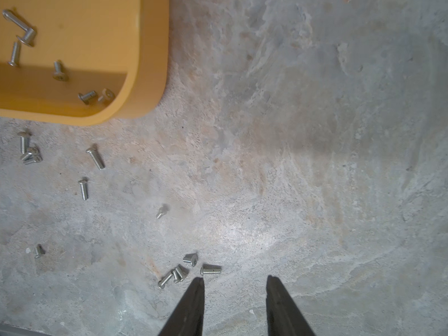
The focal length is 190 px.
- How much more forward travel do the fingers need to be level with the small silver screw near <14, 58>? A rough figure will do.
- About 7 inches
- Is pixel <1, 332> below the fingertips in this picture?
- Yes
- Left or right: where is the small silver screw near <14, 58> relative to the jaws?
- Left
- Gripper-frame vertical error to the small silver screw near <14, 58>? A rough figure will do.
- Up 4 inches
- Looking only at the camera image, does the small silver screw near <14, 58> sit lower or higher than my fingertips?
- Higher
